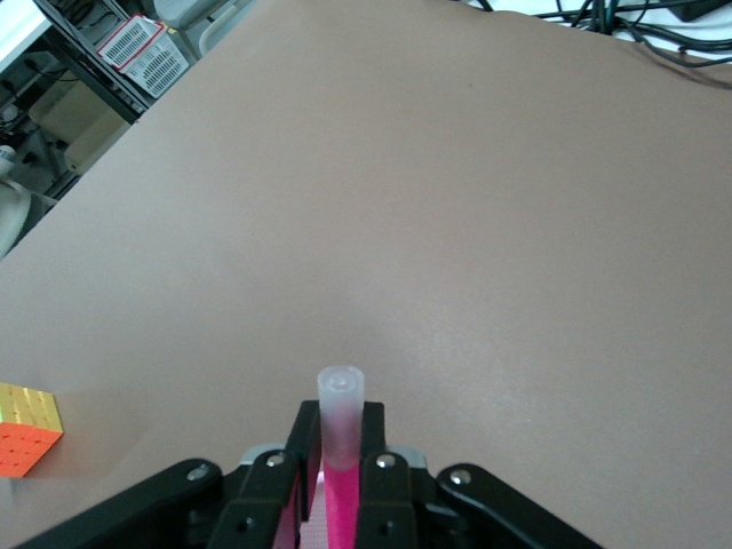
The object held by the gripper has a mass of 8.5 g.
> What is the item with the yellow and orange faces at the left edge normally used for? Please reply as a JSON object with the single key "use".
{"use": "solving as a puzzle by turning its sides to match the colours"}
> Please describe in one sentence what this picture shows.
A black gripper holds a translucent and pink cylindrical object above a plain beige surface, with a yellow and orange puzzle cube at the left edge and black cables at the top right.
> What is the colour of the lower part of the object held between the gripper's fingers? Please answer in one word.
Pink
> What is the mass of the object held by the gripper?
The object held by the gripper has a mass of 8.5 g.
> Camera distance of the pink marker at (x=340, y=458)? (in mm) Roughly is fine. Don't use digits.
one hundred fifty-four millimetres
